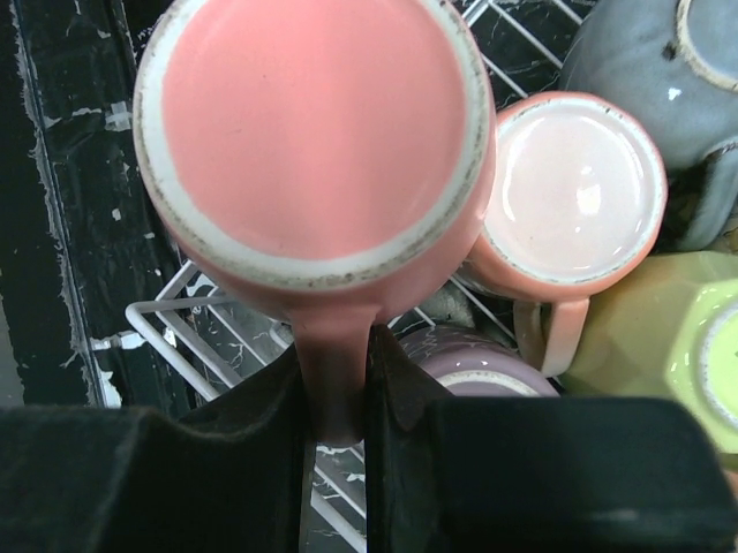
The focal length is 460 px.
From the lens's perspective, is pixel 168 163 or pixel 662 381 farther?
pixel 662 381

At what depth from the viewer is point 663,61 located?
0.173 m

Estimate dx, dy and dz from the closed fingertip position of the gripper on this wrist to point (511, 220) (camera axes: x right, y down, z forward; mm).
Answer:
(61, -39, 21)

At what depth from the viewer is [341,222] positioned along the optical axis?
0.072 meters

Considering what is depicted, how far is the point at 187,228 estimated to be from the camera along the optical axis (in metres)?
0.072

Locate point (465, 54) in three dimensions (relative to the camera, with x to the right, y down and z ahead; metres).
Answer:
(0.015, -0.037, 0.073)

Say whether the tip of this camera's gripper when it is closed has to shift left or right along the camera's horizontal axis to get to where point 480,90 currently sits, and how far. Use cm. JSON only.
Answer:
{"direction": "right", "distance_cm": 2.6}

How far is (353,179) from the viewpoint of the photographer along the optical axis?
0.238 ft

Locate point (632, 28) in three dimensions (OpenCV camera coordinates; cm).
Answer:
(10.4, -10.0, 17.8)

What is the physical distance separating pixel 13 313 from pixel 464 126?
1.216 feet

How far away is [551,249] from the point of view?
17.0 centimetres

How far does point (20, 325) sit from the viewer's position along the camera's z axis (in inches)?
12.63

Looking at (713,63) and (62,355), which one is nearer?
(713,63)

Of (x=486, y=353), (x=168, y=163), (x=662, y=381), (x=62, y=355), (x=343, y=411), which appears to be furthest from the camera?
(x=62, y=355)

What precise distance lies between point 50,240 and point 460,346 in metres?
0.300

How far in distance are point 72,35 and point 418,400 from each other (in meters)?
0.383

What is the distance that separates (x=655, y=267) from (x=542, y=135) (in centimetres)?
6.8

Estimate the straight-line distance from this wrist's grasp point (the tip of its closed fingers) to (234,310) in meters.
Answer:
0.184

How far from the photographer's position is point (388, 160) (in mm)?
73

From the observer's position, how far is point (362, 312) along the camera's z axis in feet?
0.281

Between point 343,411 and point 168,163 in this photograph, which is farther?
point 343,411

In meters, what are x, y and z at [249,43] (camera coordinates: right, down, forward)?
(-0.019, -0.039, 0.073)

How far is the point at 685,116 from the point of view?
177mm

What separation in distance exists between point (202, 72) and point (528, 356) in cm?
20.9

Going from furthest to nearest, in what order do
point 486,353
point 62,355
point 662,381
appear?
point 62,355, point 486,353, point 662,381

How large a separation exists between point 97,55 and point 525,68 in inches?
11.84

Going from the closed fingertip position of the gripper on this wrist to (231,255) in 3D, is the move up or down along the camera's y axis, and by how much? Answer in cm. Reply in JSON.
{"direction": "up", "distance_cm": 2.1}
